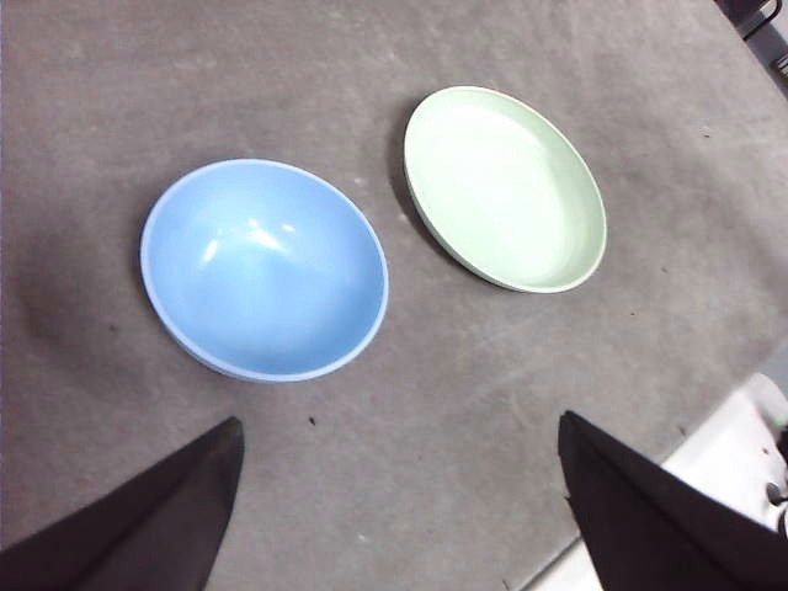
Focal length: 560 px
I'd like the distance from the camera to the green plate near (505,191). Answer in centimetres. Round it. 49
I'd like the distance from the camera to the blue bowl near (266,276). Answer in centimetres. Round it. 35
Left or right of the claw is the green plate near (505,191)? right
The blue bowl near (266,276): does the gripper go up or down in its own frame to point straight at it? down
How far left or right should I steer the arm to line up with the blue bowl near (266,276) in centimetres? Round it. left by 9
